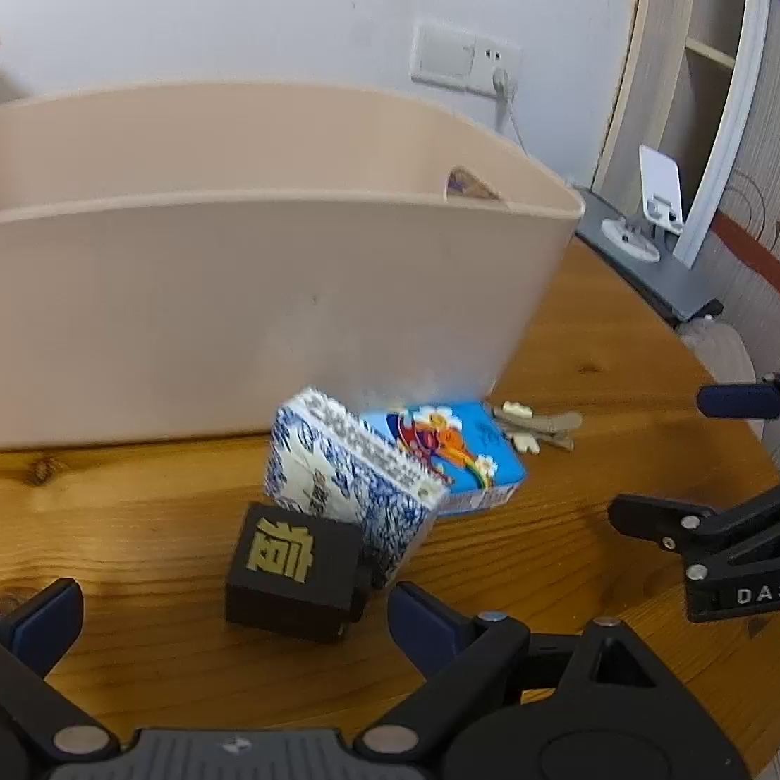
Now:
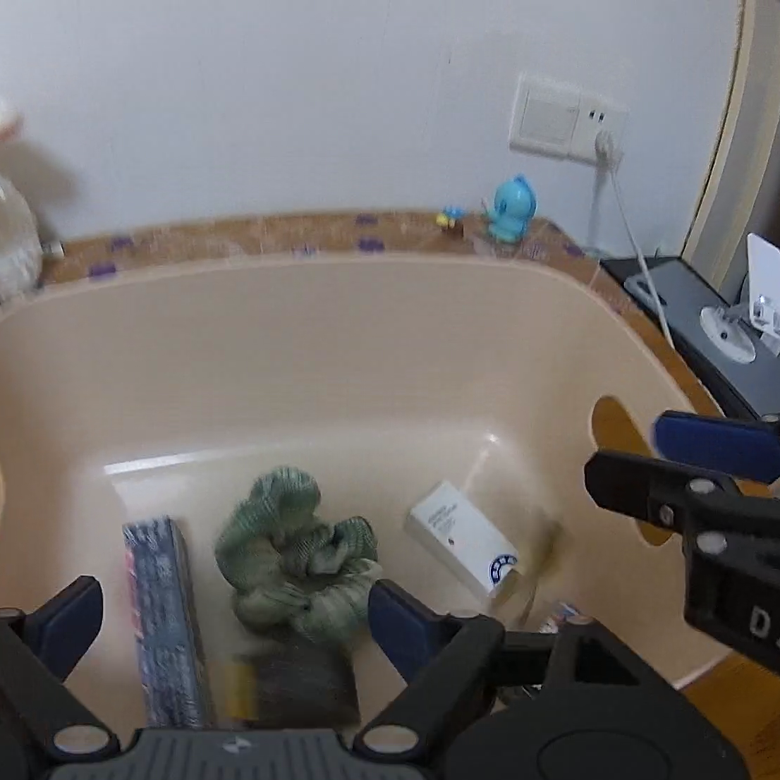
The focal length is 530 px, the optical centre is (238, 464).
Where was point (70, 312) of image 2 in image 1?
[29, 117]
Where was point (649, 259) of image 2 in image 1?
hidden
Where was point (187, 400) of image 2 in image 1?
[112, 193]
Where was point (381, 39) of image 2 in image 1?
out of view
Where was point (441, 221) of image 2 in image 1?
hidden
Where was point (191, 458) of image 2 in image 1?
hidden
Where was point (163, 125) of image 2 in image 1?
[110, 56]
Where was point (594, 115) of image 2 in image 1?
[490, 54]
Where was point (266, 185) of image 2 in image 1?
hidden
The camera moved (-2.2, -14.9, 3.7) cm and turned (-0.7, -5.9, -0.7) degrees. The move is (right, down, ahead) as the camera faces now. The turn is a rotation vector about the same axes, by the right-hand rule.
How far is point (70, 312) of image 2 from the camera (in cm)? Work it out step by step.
In image 1: (29, 117)
Lens distortion: too large to triangulate
Estimated depth ≈ 22.8 cm
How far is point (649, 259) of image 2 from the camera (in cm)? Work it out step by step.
In image 1: hidden, so can't triangulate
Estimated depth ≈ 53.7 cm
